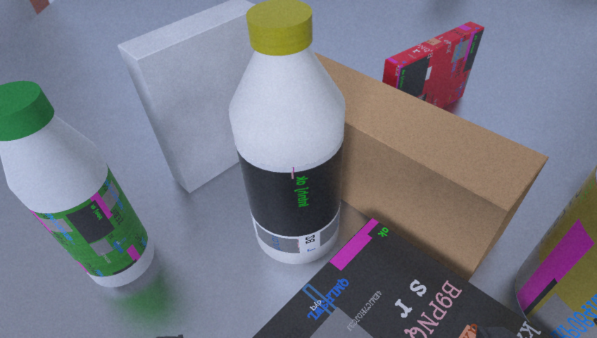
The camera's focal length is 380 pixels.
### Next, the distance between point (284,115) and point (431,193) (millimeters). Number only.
107

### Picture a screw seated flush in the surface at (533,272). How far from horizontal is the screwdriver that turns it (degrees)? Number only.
0

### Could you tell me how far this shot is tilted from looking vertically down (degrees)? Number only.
44

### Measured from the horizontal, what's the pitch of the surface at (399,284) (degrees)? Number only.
0

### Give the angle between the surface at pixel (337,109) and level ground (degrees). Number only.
60

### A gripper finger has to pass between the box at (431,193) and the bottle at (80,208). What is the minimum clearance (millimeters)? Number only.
128

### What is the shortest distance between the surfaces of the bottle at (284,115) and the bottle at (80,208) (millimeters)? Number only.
76

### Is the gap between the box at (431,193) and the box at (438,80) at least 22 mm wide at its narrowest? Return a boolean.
true

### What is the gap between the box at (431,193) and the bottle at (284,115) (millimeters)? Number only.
12

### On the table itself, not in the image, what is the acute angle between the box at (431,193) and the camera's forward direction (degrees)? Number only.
43

